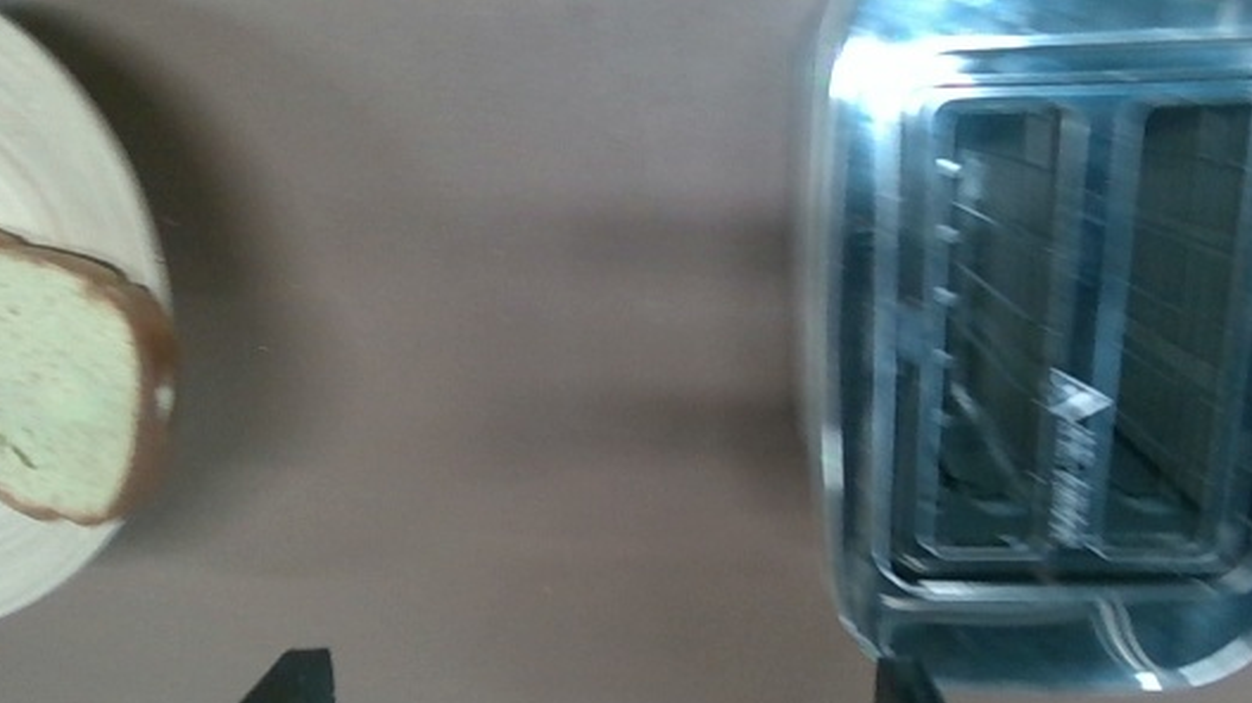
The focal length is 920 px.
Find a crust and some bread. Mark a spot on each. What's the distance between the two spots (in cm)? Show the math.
Crust: at (153, 328), depth ≈ 44.6 cm
Bread: at (46, 357), depth ≈ 45.8 cm
Offset in the image plane ≈ 6.3 cm
Depth offset = 45.8 - 44.6 = 1.2 cm
Total distance = √(offset in the image plane² + depth offset²) = √(6.3² + 1.2²) = 6.4 cm
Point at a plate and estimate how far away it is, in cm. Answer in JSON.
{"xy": [10, 148], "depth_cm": 45.5}
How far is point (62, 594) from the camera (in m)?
0.538
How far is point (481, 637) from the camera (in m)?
0.524
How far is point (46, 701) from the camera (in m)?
0.558
